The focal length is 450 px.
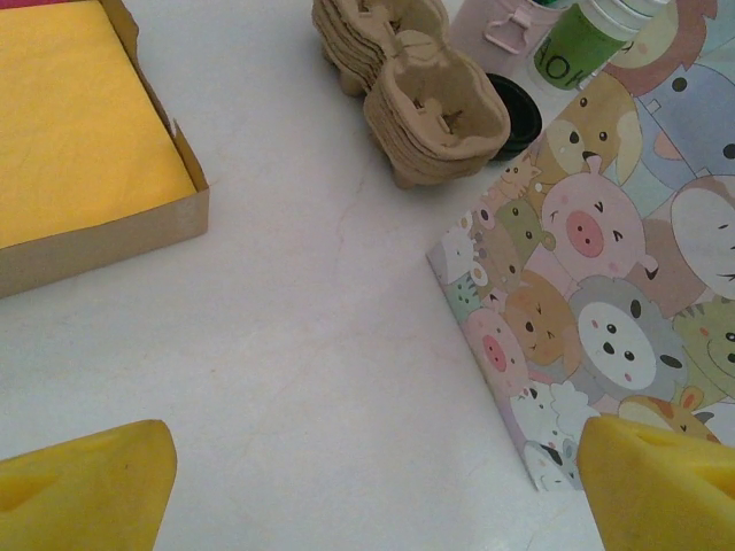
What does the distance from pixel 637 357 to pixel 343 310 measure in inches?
7.76

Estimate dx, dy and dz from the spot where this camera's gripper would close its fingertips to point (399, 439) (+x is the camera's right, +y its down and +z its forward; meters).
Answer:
(0.021, 0.083, 0.230)

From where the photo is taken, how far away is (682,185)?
0.643 ft

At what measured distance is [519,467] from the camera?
347 millimetres

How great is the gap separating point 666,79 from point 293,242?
0.840 feet

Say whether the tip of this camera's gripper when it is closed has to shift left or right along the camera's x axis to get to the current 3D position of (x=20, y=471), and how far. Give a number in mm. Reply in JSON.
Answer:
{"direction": "left", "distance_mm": 57}

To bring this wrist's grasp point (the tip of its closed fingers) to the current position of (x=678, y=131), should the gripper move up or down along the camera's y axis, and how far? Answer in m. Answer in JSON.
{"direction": "up", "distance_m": 0.097}

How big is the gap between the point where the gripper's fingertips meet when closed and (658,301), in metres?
0.188

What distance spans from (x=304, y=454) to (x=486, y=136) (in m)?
0.291

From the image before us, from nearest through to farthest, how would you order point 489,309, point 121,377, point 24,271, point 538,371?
point 24,271, point 121,377, point 538,371, point 489,309

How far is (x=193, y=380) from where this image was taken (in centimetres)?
29.2

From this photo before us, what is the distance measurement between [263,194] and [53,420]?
207 millimetres

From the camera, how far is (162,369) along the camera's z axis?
0.288 meters

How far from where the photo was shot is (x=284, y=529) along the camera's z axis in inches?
10.88

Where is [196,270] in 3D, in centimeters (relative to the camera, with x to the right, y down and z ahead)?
(-12.2, -0.3, 32.1)

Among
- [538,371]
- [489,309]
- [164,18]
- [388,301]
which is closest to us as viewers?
[538,371]

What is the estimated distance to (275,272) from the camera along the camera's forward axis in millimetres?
341

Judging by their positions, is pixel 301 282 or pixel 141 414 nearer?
pixel 141 414

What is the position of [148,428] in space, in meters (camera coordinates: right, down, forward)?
(-0.042, 0.030, 0.086)

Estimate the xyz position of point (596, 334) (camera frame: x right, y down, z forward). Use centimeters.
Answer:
(12.9, 3.4, 25.4)

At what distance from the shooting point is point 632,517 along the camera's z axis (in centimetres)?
7.6

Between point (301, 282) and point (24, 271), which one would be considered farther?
point (301, 282)

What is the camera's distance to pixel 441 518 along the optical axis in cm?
31.2

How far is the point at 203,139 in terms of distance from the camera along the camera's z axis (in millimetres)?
365

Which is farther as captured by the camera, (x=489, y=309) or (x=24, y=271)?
(x=489, y=309)

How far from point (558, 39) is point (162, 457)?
581mm

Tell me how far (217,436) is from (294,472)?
0.054m
